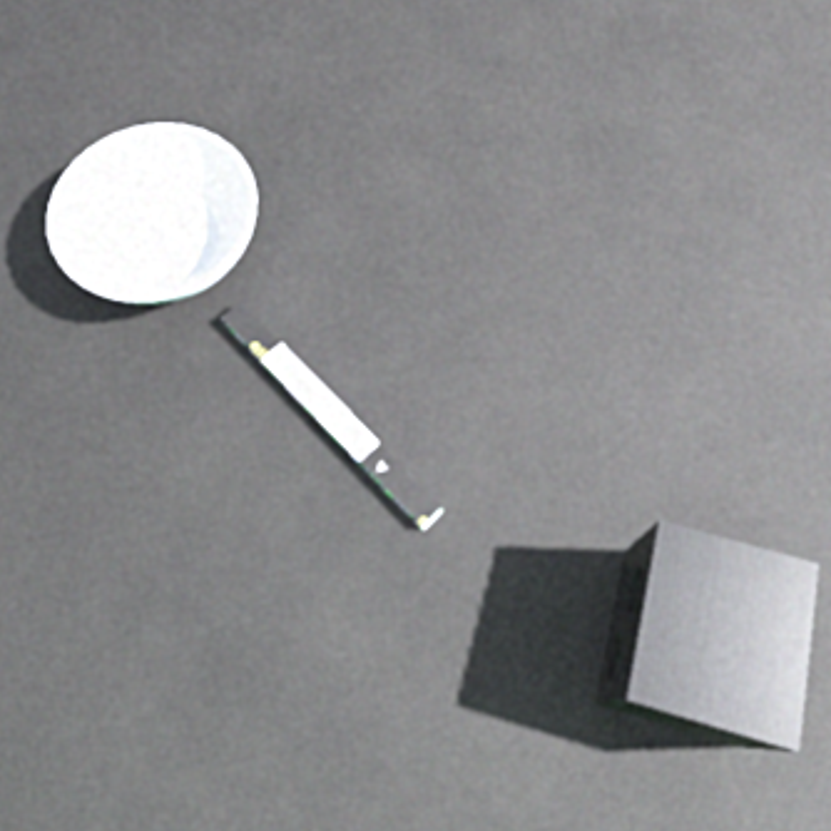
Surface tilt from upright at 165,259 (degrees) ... 90
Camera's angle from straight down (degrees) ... 19
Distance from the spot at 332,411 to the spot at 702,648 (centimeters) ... 20.7
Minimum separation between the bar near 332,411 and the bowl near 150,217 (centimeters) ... 1.7
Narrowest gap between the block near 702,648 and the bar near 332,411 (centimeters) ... 9.1
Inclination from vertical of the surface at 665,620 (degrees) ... 90
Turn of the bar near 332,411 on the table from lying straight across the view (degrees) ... 46
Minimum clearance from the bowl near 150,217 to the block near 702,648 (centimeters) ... 24.6
